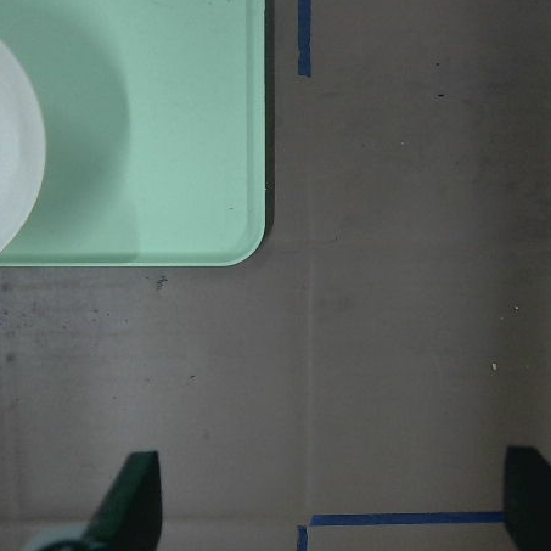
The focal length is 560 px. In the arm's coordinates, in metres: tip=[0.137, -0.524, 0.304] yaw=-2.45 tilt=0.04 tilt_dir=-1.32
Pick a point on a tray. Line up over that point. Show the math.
Tray: at (187, 127)
Spot straight below the gripper: (297, 310)
Offset right in the image ~ -0.084 m
Offset up in the image ~ 0.148 m
Image right, in the arm's axes = (cos(yaw), sin(yaw)) = (cos(-2.45), sin(-2.45)) = (-0.770, -0.638)
Image up, in the arm's axes = (-sin(yaw), cos(yaw)) = (0.638, -0.770)
Move = offset right * image right + offset up * image up = -0.084 * (-0.770, -0.638) + 0.148 * (0.638, -0.770) = (0.159, -0.060) m
Goal = tip + move = (0.137, -0.524) + (0.159, -0.060) = (0.296, -0.584) m
Length of the move = sqrt(0.159**2 + (-0.060)**2) = 0.170 m
Lined up to begin with (within 0.02 m)? 0.170 >= 0.02, so no
